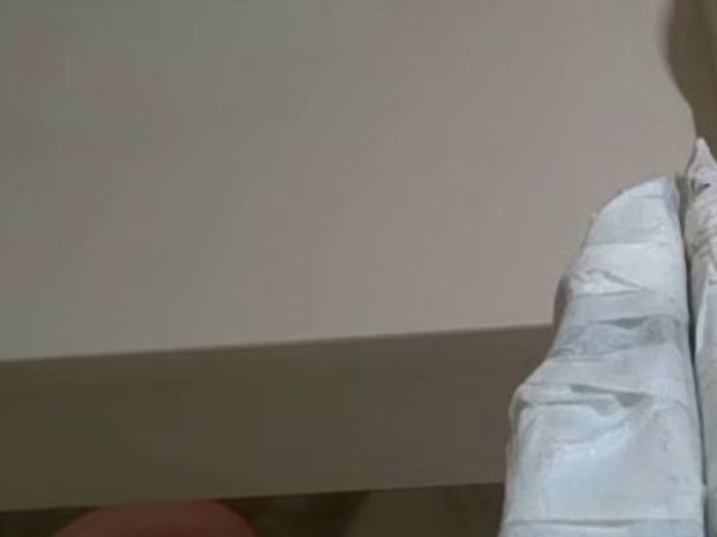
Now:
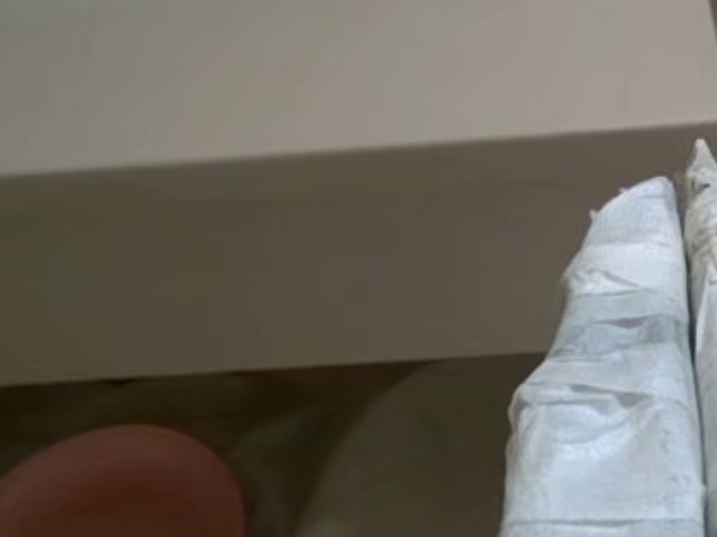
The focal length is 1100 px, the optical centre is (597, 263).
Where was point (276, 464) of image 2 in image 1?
[300, 528]
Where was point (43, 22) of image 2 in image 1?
[117, 194]
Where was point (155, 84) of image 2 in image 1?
[221, 262]
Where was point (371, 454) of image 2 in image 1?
[390, 518]
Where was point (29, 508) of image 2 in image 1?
out of view
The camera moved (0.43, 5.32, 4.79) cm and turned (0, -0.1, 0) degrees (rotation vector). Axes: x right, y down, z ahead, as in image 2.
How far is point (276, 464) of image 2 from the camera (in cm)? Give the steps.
Same point in image 1: (300, 528)
Lens distortion: small
With the camera's turn undone = (300, 528) rotated by (0, 0.1, 0) degrees = (302, 528)
Shift in y = 528 - 464 = 64 px
Pixels from centre = 528 - 263 = 265 px
Depth = (focal length · move down - pixels from centre · move ahead) / shift = (1100 · 5.32 - 265 · 4.79) / 64 = (5852 - 1269.35) / 64 = 4582.65 / 64 = 71.6 cm
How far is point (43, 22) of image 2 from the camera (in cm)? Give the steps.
Same point in image 1: (117, 194)
Lens distortion: small
With the camera's turn undone = (117, 194) rotated by (0, 0.1, 0) degrees = (119, 194)
Shift in y = 194 - 22 = 172 px
Pixels from centre = 194 - 263 = -69 px
Depth = (focal length · move down - pixels from centre · move ahead) / shift = (1100 · 5.32 - (-69) · 4.79) / 172 = (5852 - (-330.51)) / 172 = 6182.51 / 172 = 35.9 cm
